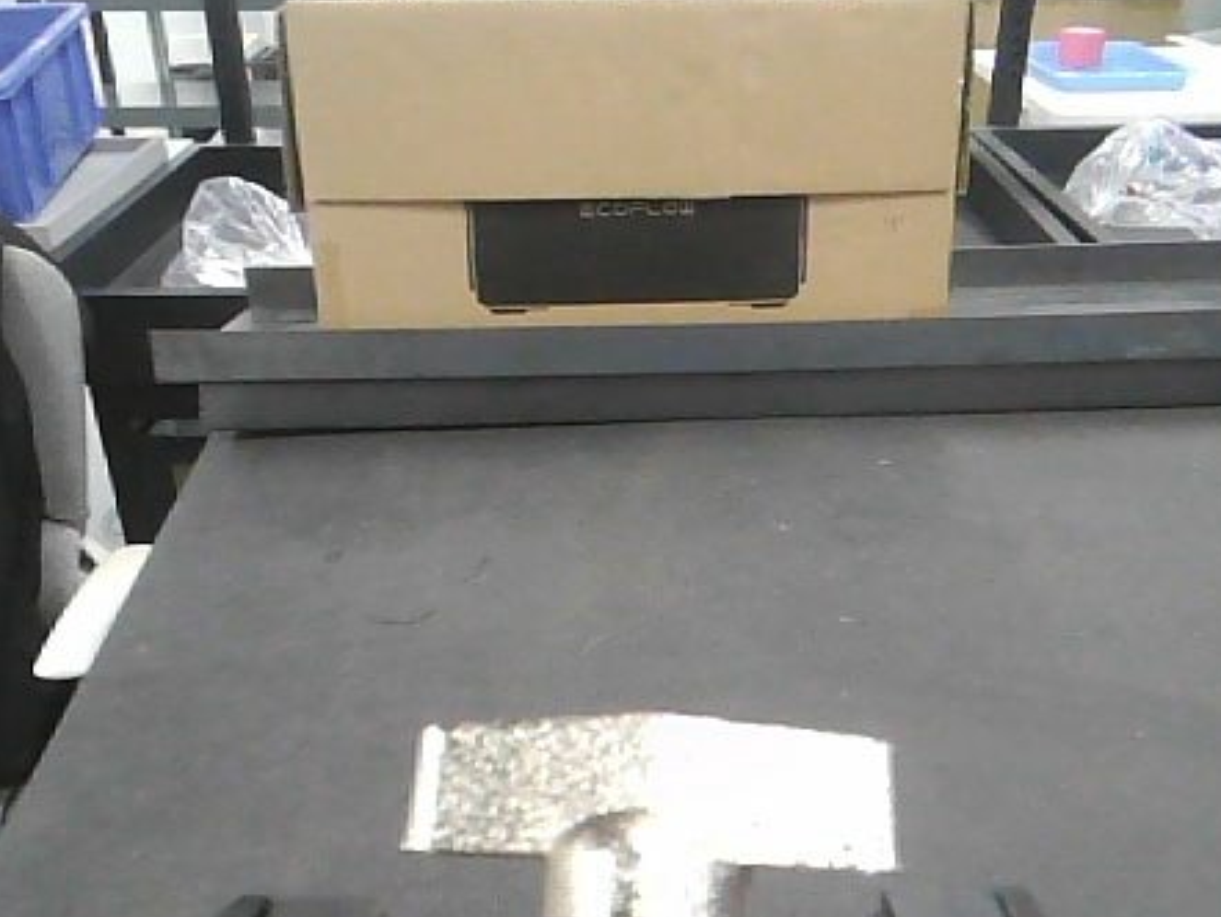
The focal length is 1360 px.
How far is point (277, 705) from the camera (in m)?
0.72
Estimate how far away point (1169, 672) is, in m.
0.74
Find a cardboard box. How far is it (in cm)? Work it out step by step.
Location: (650, 156)
Edges: (299, 165), (959, 152)
Apparent size = sqrt((959 - 299)^2 + (165 - 152)^2) = 660 px
Real size: about 44.1 cm
Distance from the camera = focal length * real size / apparent size = 1360 * 44.1 / 660 = 90.9 cm
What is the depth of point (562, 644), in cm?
76.6
